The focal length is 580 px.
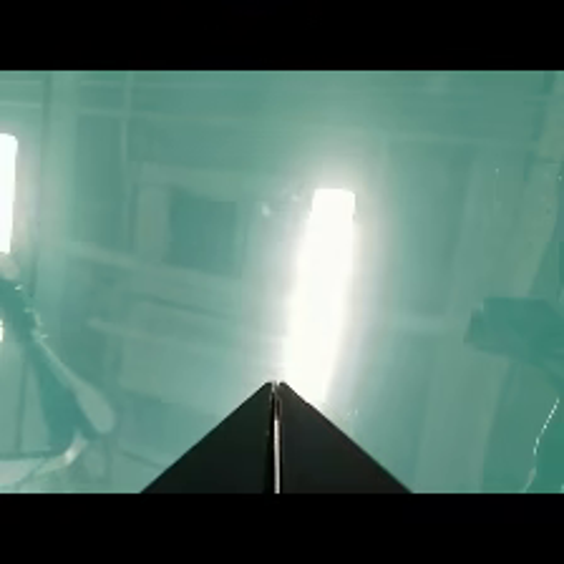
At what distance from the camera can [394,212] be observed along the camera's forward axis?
1.237 ft

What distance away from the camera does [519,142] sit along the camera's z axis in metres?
0.34

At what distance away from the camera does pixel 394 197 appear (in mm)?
376

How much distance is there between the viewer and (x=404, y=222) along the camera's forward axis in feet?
1.23

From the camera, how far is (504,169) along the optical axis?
0.34 meters

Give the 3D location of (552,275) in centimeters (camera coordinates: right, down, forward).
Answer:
(18.0, -2.2, 33.9)

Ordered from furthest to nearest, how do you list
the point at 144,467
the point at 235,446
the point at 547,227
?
1. the point at 144,467
2. the point at 547,227
3. the point at 235,446

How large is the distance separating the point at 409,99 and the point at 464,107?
3.4 centimetres

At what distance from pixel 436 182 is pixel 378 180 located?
37 millimetres

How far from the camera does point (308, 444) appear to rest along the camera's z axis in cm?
12.7

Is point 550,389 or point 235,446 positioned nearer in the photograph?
point 235,446

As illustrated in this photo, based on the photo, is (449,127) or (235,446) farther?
(449,127)

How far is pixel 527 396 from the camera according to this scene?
353 mm

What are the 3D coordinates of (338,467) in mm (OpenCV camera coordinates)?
(19, 31, 115)

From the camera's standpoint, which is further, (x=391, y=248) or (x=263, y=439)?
(x=391, y=248)

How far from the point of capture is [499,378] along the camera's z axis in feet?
1.18

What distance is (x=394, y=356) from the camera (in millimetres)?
387

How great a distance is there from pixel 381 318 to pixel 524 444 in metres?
0.12

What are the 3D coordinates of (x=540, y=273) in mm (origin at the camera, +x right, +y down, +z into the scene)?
(175, -24, 342)

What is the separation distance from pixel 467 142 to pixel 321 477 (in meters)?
0.30

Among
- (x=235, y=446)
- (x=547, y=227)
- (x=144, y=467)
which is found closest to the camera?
(x=235, y=446)

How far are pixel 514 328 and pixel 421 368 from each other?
2.44 inches

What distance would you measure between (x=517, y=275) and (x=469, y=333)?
0.147 feet
